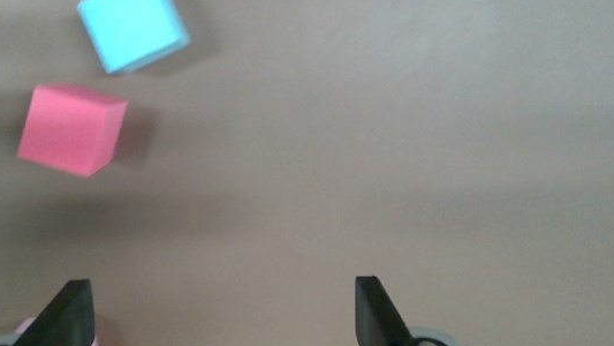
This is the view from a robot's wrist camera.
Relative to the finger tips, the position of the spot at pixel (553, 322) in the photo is lower.
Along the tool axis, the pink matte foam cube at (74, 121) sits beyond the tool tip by 19.4cm.
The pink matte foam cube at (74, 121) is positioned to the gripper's left.
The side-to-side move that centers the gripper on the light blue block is 8.2cm to the left.
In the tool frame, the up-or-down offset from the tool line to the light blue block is 11.3cm up.
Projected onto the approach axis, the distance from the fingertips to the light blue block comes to 19.6cm.
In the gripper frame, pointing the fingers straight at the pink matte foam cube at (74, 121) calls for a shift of 13.0cm to the left and 3.7cm up.
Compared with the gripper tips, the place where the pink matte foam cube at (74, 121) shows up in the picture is higher.
